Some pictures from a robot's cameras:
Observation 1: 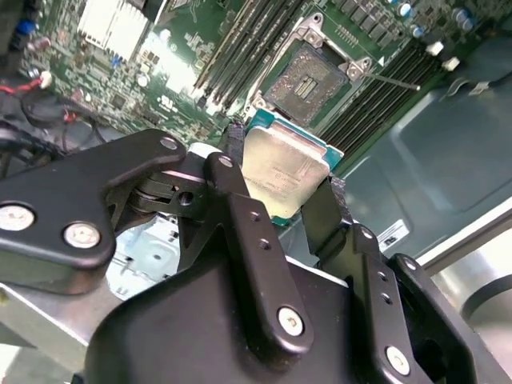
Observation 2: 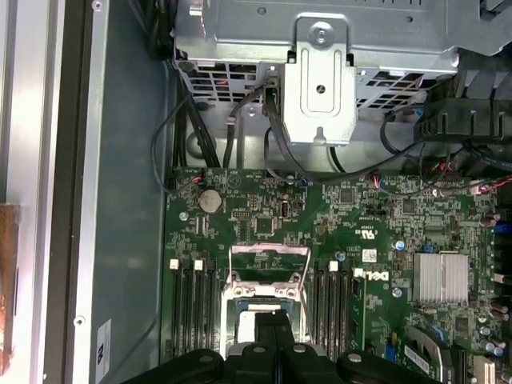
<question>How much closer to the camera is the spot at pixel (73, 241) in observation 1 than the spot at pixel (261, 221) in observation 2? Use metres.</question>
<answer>0.227</answer>
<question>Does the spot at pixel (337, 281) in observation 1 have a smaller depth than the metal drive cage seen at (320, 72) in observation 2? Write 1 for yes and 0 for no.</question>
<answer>1</answer>
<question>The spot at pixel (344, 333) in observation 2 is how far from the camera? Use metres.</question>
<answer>0.280</answer>
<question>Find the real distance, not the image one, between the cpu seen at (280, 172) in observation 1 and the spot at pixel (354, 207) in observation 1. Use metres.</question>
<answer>0.165</answer>
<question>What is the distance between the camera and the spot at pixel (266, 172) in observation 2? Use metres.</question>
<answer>0.288</answer>
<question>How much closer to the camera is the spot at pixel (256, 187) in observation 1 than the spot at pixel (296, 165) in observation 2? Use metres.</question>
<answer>0.083</answer>
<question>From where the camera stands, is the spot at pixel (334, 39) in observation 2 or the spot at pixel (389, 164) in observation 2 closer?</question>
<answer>spot at pixel (334, 39) in observation 2</answer>
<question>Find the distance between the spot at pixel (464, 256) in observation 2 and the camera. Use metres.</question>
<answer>0.281</answer>
